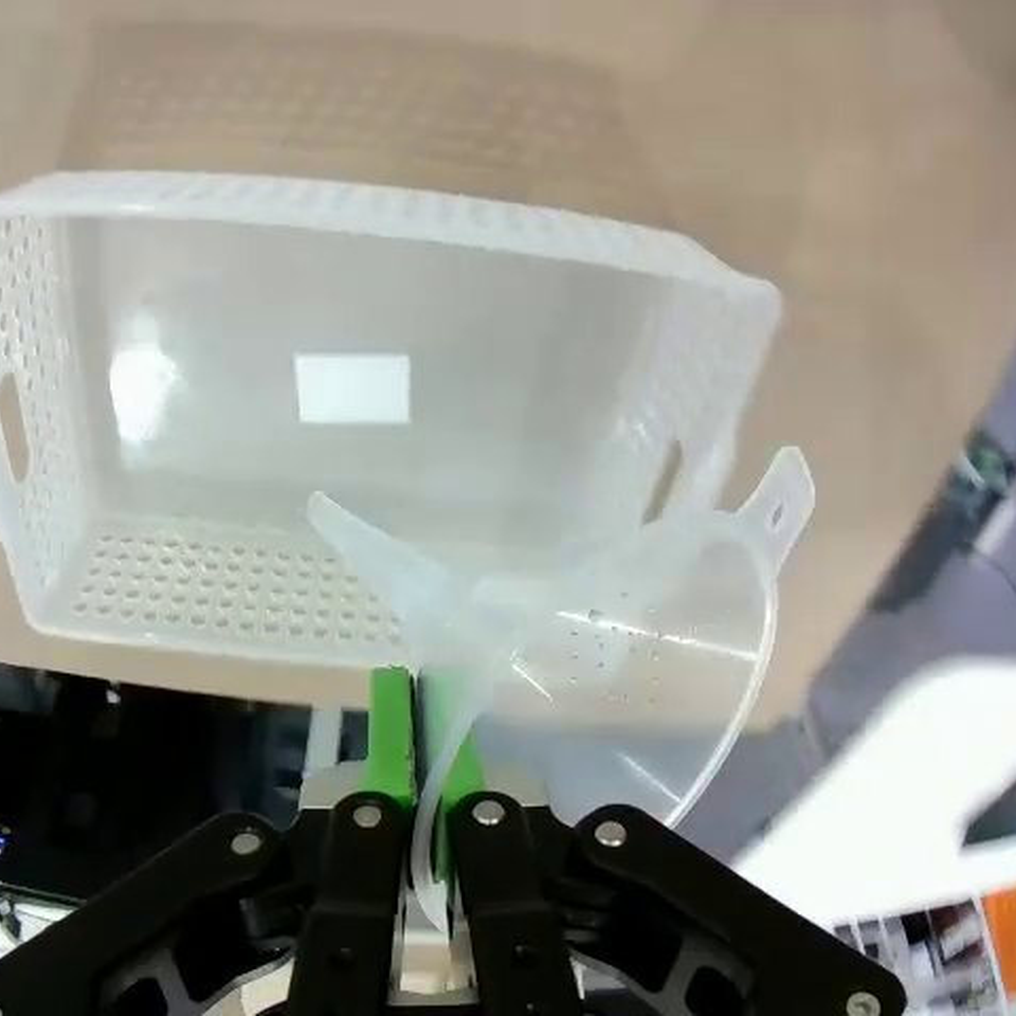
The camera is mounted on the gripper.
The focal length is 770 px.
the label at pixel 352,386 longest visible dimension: 51 mm
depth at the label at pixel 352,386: 341 mm
